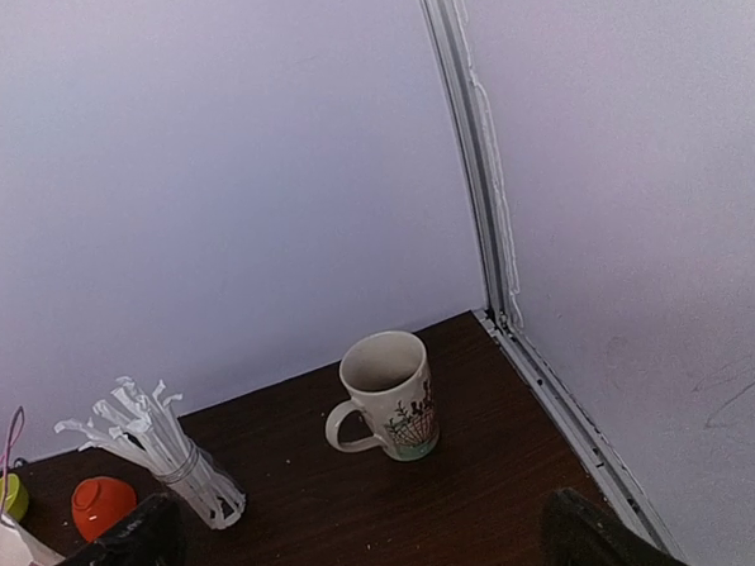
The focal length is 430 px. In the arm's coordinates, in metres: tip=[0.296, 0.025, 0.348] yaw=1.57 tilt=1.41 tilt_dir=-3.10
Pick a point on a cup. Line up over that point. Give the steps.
Cup: at (384, 374)
Where the gripper would land: below the image
Offset right in the image ≈ -0.040 m
Offset up in the image ≈ 0.298 m
Image right, in the arm's axes = (cos(yaw), sin(yaw)) = (cos(1.57), sin(1.57)) = (0.001, 1.000)
Image up, in the arm's axes = (-sin(yaw), cos(yaw)) = (-1.000, 0.001)
Move = offset right * image right + offset up * image up = -0.040 * (0.001, 1.000) + 0.298 * (-1.000, 0.001) = (-0.298, -0.040) m
Target = tip + move = (0.296, 0.025) + (-0.298, -0.040) = (-0.002, -0.015) m
Length of the move = sqrt((-0.298)^2 + (-0.040)^2) = 0.301 m
Lined up already (within 0.02 m)? 0.301 >= 0.02, so no
